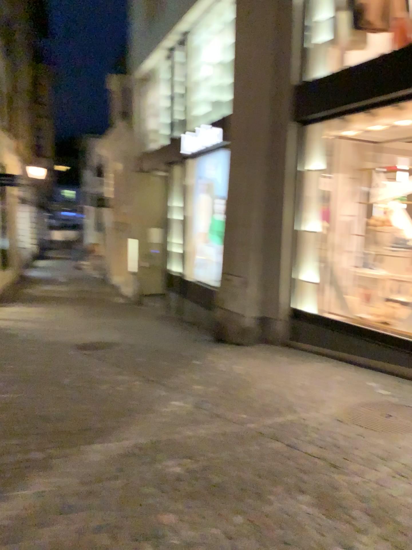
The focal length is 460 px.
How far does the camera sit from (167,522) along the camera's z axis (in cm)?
219

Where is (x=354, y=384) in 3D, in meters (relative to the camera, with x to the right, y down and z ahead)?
(1.42, 1.10, 4.38)

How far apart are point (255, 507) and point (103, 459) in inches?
41.1

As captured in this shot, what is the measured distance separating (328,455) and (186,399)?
1.50m

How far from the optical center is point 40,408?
384cm

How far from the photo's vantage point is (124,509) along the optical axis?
2.30 m

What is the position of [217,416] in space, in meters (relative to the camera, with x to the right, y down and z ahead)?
(0.09, 1.18, 3.65)

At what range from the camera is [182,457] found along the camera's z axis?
2.90 meters

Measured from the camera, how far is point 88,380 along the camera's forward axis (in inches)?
185

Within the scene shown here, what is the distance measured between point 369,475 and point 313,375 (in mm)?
1962

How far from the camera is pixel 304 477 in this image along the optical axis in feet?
8.73

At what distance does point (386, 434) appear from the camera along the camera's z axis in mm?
3295

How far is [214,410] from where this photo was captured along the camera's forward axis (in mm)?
3801

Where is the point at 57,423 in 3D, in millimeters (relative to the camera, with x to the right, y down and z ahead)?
(-1127, 1180, 3502)

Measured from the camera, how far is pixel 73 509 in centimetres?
229
